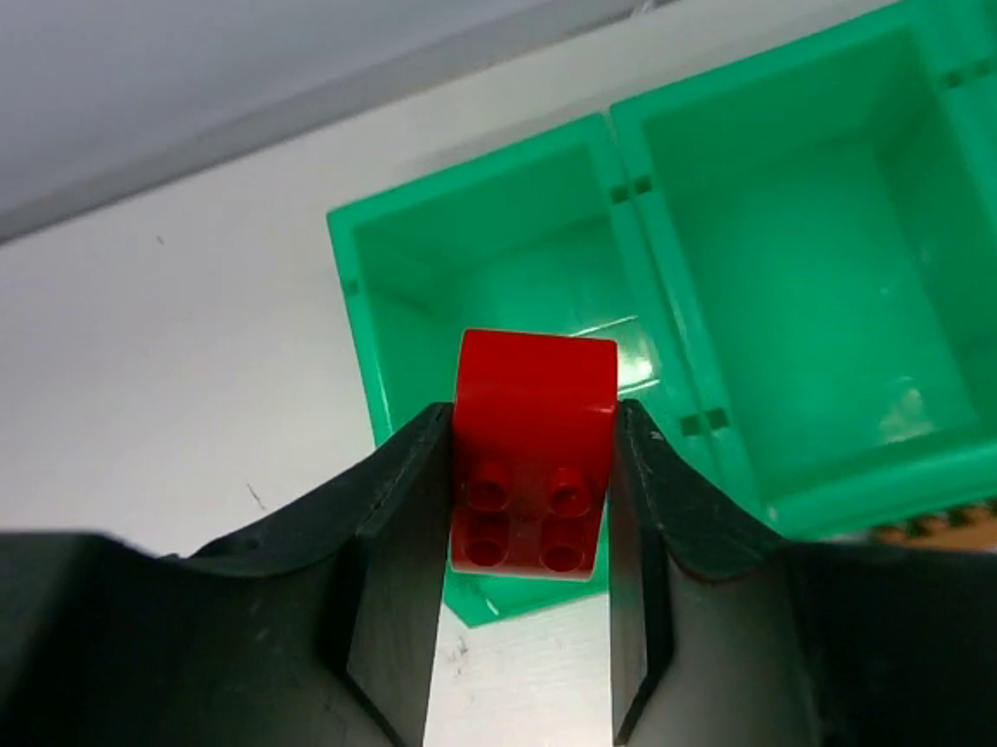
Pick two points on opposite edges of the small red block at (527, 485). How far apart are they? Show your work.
Physical size ≈ 5.2 cm
Opposite edges: (521, 574), (540, 335)
Size in the image = √((540 - 521)² + (574 - 335)²) = 240 px
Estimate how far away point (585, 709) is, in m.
0.301
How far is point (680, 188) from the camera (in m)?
0.305
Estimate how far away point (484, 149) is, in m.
0.350
